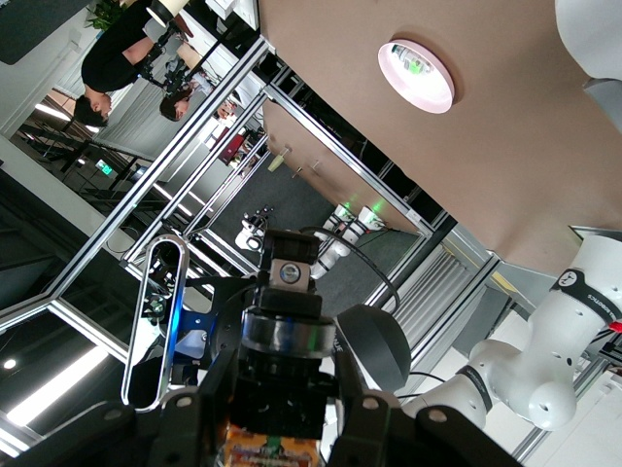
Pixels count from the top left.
<question>Compute the norm of the vector from point [455, 177] to point [497, 59]. [centimeters] No need to be exact.</question>
<answer>Looks like 53 centimetres.</answer>
<question>In the actual world, point [550, 129] is how far from point [271, 43] (centimeters)? No need to be exact.</question>
<answer>It comes to 94 centimetres.</answer>
<question>Depth difference? point [550, 129] vs. point [395, 375]. [centimeters] No need to be exact.</question>
<answer>Estimated 29 centimetres.</answer>
<question>How far does point [271, 43] lie from the point of view of this shot (centimeters)? No need to be exact.</question>
<answer>That's 124 centimetres.</answer>
